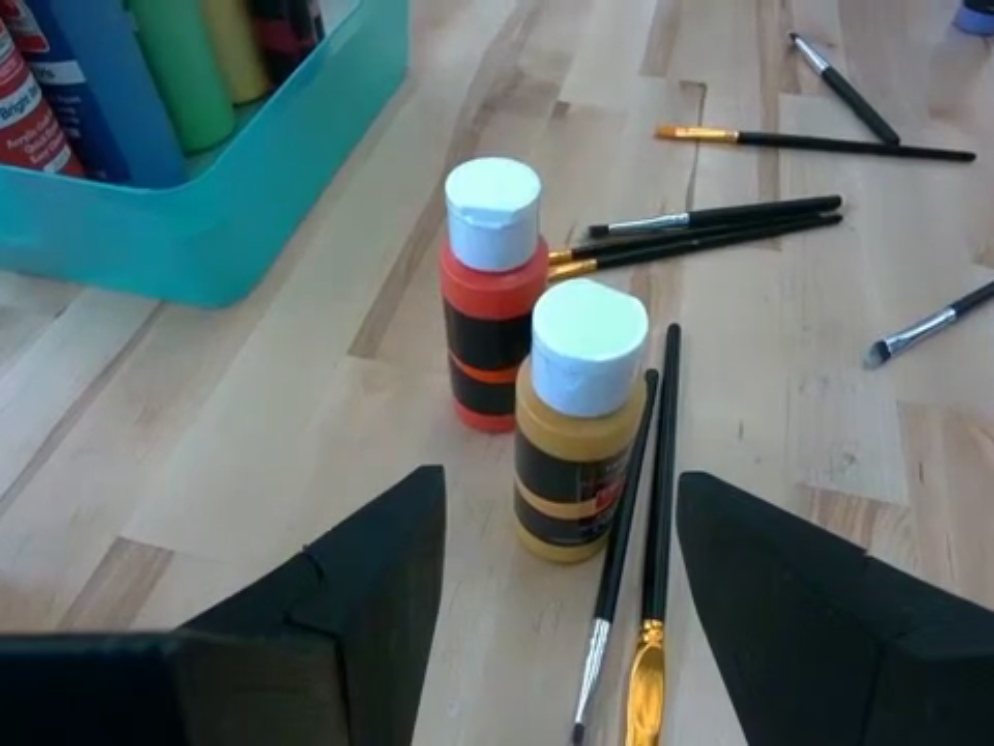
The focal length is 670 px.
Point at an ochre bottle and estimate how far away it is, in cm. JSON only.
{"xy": [582, 382], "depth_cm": 15.8}
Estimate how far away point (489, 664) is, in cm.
20.6
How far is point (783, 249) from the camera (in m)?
0.316
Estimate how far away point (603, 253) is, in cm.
31.4
